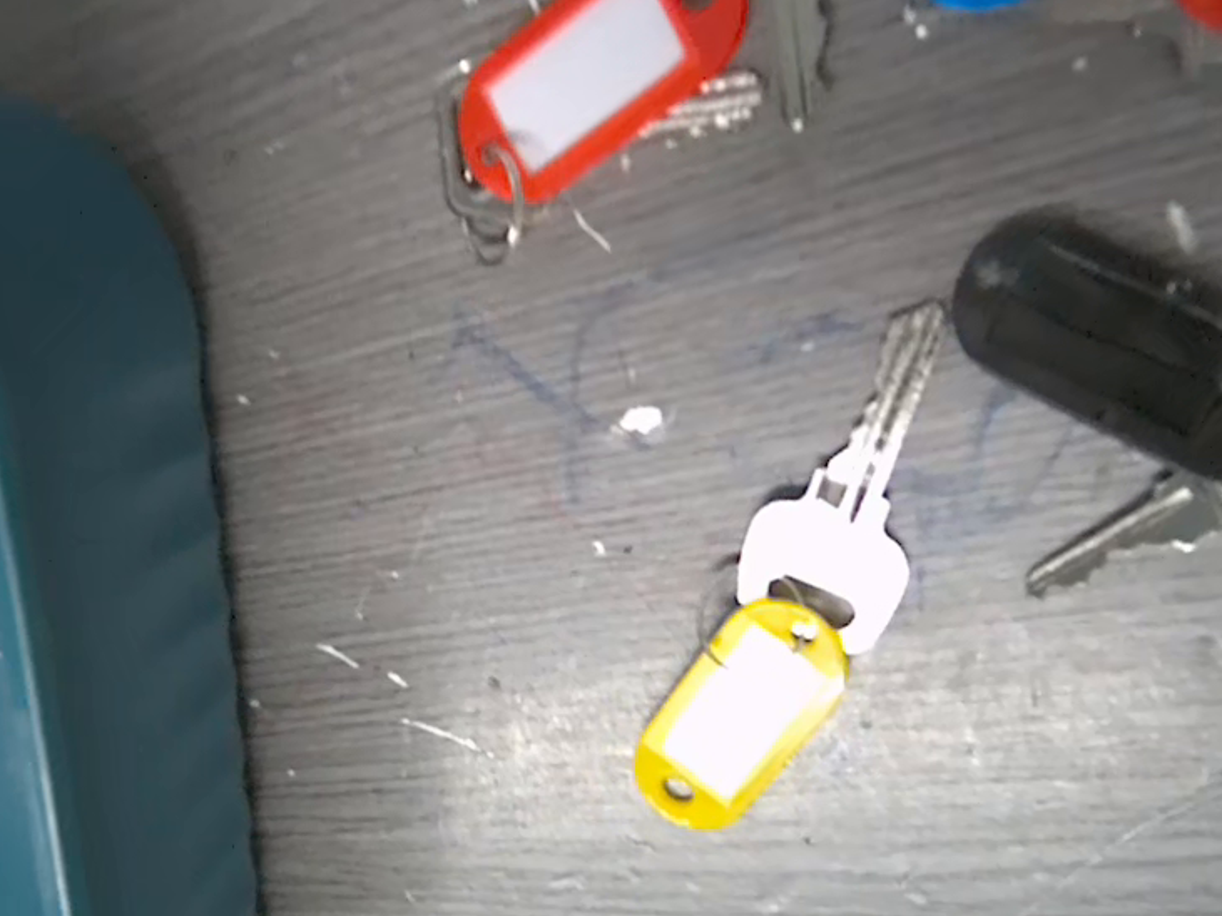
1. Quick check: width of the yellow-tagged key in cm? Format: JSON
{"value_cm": 2.3}
